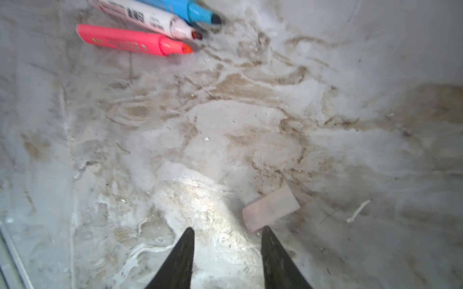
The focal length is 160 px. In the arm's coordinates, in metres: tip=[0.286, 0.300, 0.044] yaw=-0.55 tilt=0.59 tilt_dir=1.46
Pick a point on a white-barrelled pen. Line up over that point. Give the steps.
White-barrelled pen: pixel (150, 18)
Where the gripper would land: (239, 218)
Offset right in the image ~ -0.066 m
Offset up in the image ~ 0.145 m
Image right, in the arm's axes = (cos(yaw), sin(yaw)) = (cos(-0.55), sin(-0.55)) = (0.853, -0.523)
Image up, in the arm's axes = (-sin(yaw), cos(yaw)) = (0.523, 0.853)
Move = offset right * image right + offset up * image up = -0.066 * (0.853, -0.523) + 0.145 * (0.523, 0.853) = (0.020, 0.158) m
Goal = tip + move = (0.286, 0.300) + (0.020, 0.158) = (0.306, 0.458) m
Length of the move = sqrt(0.020**2 + 0.158**2) = 0.159 m
Lined up to begin with (within 0.02 m)? 0.159 >= 0.02, so no
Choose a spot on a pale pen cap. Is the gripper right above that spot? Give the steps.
Pale pen cap: pixel (270, 209)
Where the gripper would land: (239, 218)
Offset right in the image ~ 0.023 m
Offset up in the image ~ 0.009 m
Image right, in the arm's axes = (cos(yaw), sin(yaw)) = (cos(-0.55), sin(-0.55)) = (0.853, -0.523)
Image up, in the arm's axes = (-sin(yaw), cos(yaw)) = (0.523, 0.853)
Move = offset right * image right + offset up * image up = 0.023 * (0.853, -0.523) + 0.009 * (0.523, 0.853) = (0.024, -0.004) m
Goal = tip + move = (0.286, 0.300) + (0.024, -0.004) = (0.310, 0.296) m
Length of the move = sqrt(0.024**2 + (-0.004)**2) = 0.024 m
Lined up (within 0.02 m)? 0.024 >= 0.02, so no
